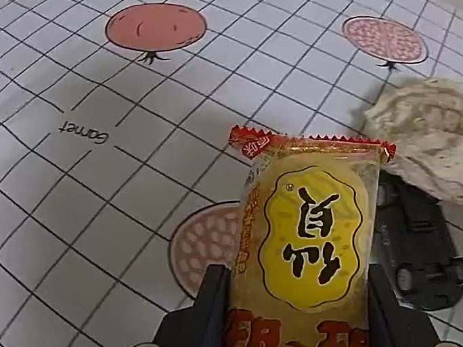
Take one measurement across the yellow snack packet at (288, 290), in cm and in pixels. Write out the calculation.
True size ≈ 3.6 cm
Endpoints: (230, 286), (365, 296)
Size in pixels = √((365 − 230)² + (296 − 286)²) = 135 px
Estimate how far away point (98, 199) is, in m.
0.188
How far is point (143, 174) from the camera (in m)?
0.202
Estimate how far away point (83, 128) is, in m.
0.210
